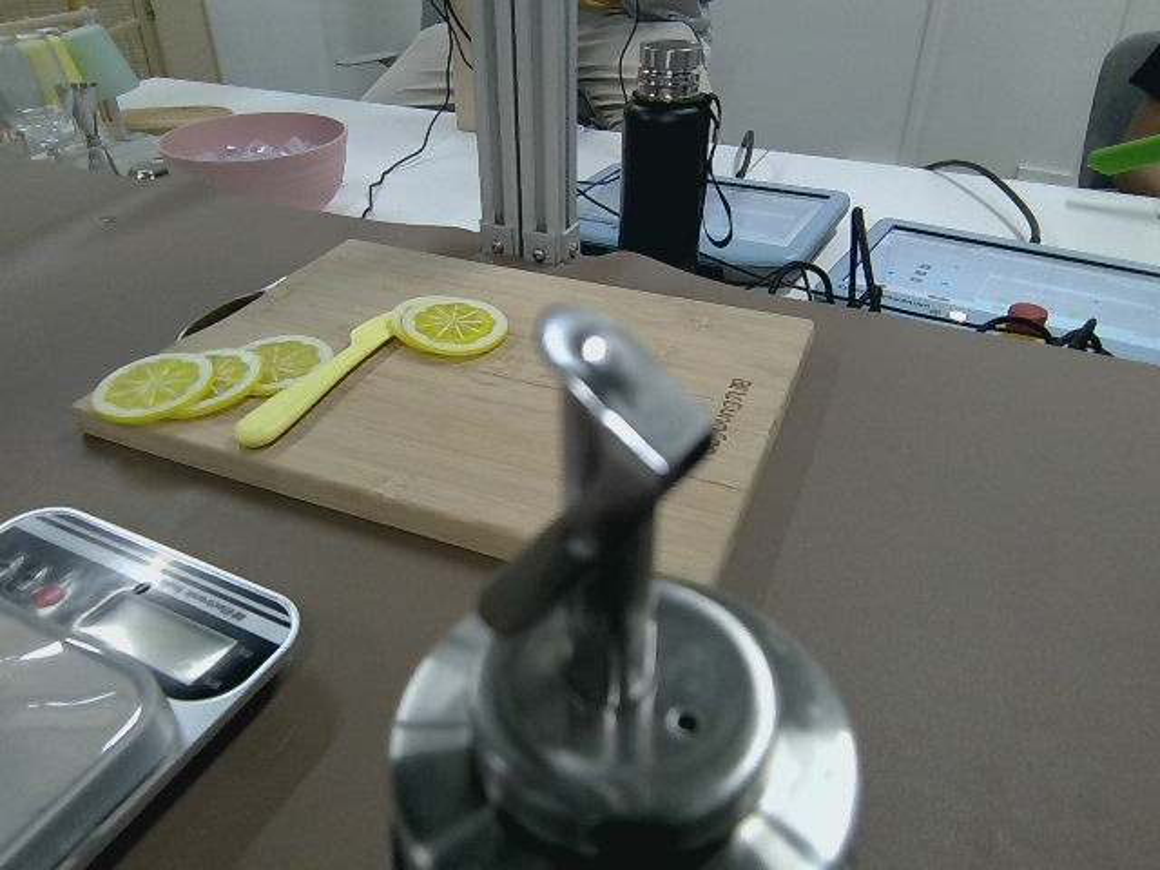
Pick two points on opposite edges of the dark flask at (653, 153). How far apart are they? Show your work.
Actual size ≈ 6.9 cm
Opposite edges: (623, 152), (708, 157)
Apparent size = √((708 - 623)² + (157 - 152)²) = 85 px
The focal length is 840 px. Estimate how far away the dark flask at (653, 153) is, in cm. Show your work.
Depth = focal length × actual size / apparent size = 840 × 6.9 / 85 = 68.2 cm
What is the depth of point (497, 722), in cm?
9.3
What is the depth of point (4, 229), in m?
0.659
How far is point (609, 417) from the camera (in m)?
0.071
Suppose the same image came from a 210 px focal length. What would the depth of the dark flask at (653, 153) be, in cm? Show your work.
Depth = focal length × actual size / apparent size = 210 × 6.9 / 85 = 17.0 cm
